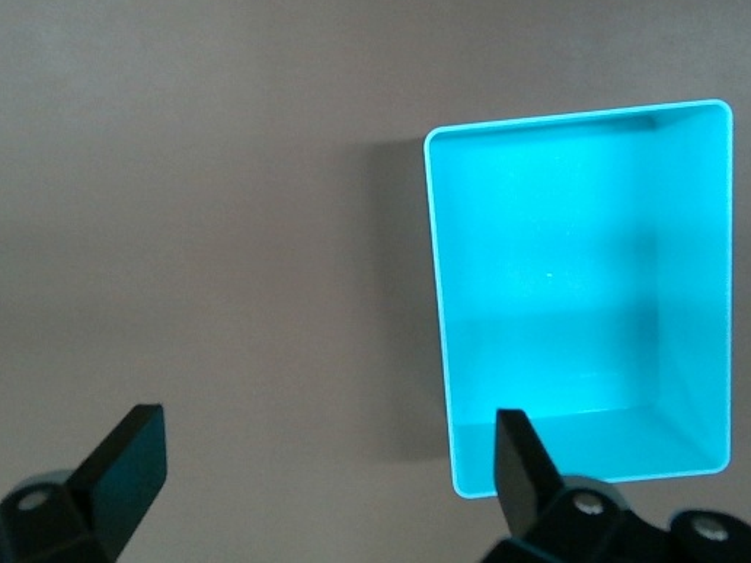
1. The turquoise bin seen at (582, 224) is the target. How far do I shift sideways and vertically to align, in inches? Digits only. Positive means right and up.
9, 0
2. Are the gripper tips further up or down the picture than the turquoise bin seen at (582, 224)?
down
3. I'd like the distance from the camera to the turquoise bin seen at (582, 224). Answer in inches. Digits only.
21
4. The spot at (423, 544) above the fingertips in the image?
no
